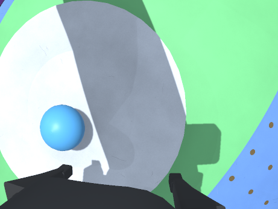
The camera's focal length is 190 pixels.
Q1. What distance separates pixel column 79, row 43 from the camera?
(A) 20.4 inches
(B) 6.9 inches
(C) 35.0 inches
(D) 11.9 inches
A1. (B)

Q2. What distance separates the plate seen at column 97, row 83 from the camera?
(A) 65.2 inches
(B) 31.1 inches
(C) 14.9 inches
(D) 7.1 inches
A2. (D)

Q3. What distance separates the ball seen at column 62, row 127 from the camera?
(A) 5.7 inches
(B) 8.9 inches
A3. (A)

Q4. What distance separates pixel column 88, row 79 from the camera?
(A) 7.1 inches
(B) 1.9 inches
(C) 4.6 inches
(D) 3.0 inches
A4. (A)

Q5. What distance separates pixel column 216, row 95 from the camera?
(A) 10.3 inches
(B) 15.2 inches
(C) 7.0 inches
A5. (C)

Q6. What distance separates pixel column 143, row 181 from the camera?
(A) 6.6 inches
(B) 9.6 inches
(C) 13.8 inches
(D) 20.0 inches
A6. (A)

